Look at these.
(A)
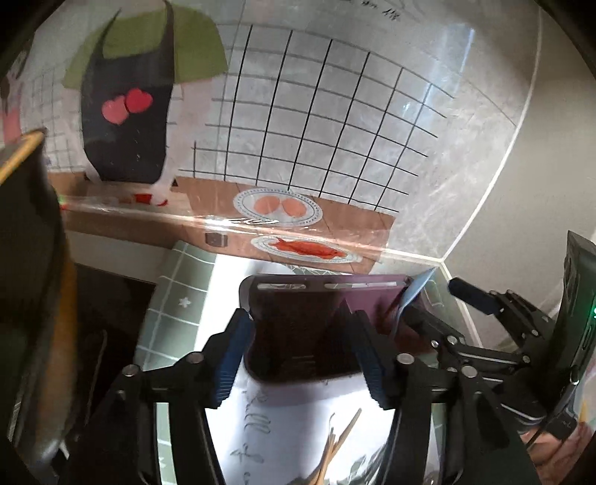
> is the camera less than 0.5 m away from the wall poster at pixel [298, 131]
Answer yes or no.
Yes.
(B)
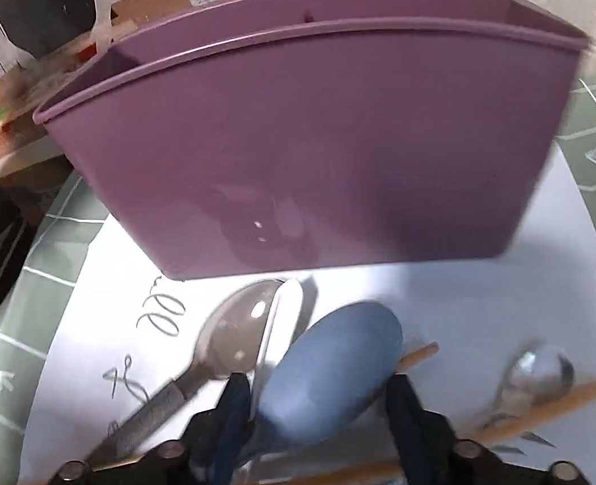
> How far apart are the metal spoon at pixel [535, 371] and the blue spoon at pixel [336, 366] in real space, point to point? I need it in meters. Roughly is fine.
0.09
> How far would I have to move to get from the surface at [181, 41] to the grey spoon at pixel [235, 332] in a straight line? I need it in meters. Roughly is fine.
0.14
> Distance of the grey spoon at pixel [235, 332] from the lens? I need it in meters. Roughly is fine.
0.14
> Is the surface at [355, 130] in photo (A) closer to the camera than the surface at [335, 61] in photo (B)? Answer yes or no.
No.
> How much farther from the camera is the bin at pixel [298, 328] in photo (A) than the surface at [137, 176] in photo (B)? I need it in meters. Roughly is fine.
0.08
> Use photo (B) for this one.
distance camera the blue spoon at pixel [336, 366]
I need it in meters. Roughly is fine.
0.10
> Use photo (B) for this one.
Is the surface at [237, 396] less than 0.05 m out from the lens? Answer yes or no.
No.
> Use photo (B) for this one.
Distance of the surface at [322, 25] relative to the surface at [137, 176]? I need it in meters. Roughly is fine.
0.08
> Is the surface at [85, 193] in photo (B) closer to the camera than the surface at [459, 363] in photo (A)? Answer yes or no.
No.
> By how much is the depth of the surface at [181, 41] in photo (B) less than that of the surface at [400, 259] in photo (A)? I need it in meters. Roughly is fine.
0.21
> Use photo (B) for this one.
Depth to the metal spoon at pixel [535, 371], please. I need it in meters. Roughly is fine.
0.11
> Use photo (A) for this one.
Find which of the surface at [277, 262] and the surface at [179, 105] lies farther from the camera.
surface at [277, 262]
